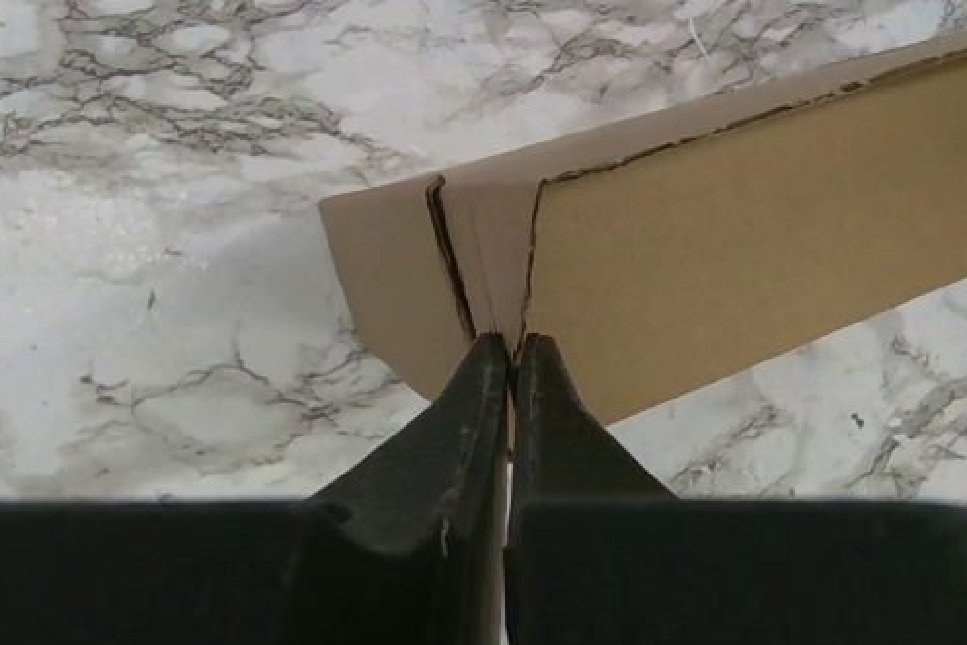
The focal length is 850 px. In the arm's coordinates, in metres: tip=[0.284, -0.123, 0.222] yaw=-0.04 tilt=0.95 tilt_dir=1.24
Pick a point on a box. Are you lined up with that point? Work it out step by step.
Box: pixel (704, 232)
Where the gripper would land if it went straight down: (355, 305)
Gap right in the image ~ 0.053 m
Gap up in the image ~ 0.022 m
Image right, in the arm's axes = (cos(yaw), sin(yaw)) = (cos(-0.04), sin(-0.04)) = (0.999, -0.040)
Image up, in the arm's axes = (-sin(yaw), cos(yaw)) = (0.040, 0.999)
Move = gap right * image right + gap up * image up = 0.053 * (0.999, -0.040) + 0.022 * (0.040, 0.999) = (0.054, 0.020) m
Goal = tip + move = (0.284, -0.123) + (0.054, 0.020) = (0.338, -0.103) m
Length of the move = sqrt(0.054**2 + 0.020**2) = 0.058 m
Lined up (within 0.02 m)? 0.058 >= 0.02, so no
